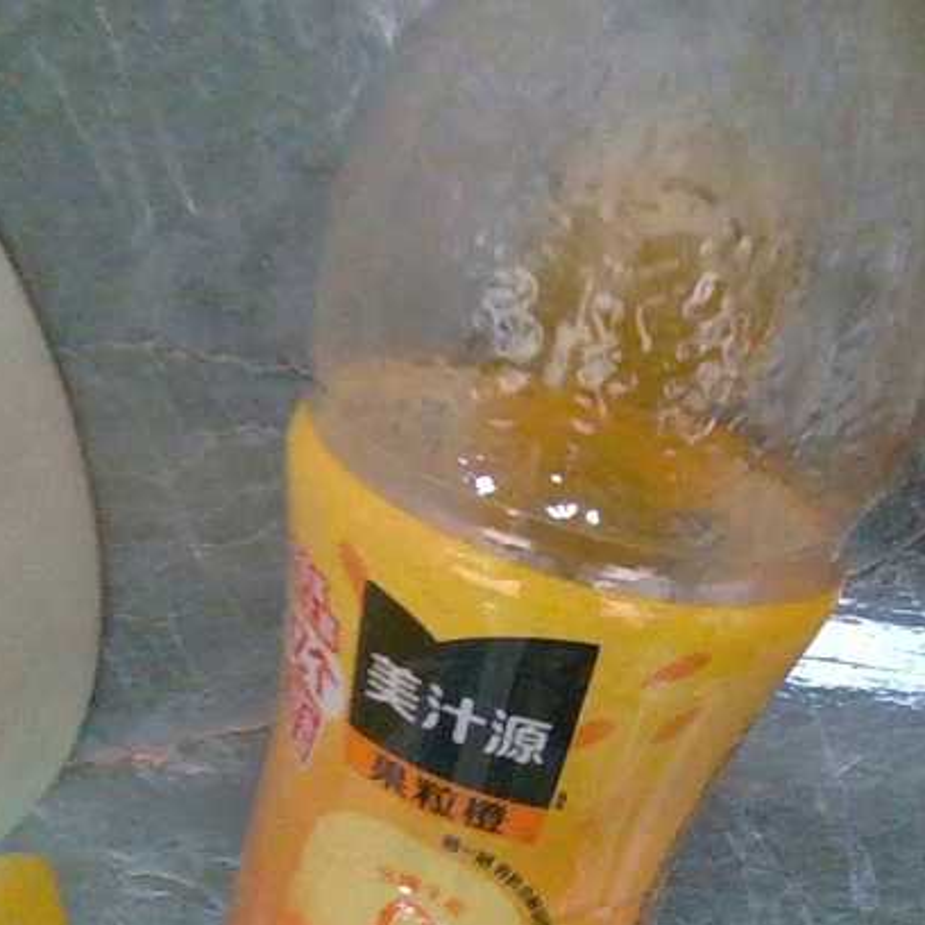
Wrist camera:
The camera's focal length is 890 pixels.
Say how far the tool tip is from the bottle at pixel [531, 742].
About 19 millimetres from the bottle at pixel [531, 742].
